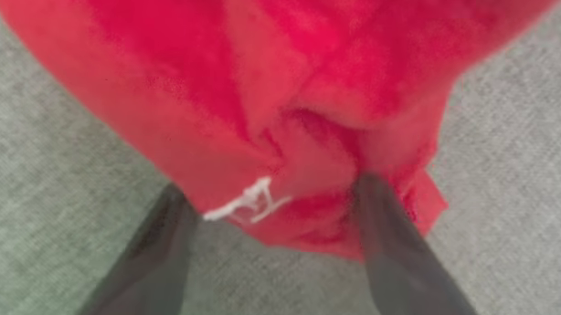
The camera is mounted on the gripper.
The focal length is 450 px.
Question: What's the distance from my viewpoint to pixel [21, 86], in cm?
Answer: about 8.7 cm

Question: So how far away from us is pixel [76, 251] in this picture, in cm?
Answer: about 8.8 cm

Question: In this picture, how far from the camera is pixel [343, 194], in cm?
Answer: about 9.5 cm

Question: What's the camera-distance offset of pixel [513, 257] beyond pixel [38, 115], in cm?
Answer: about 2.4 cm

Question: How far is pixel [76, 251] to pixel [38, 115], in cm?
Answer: about 2.7 cm

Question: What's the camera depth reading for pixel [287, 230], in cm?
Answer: about 9.4 cm

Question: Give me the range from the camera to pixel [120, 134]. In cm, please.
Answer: about 8.9 cm

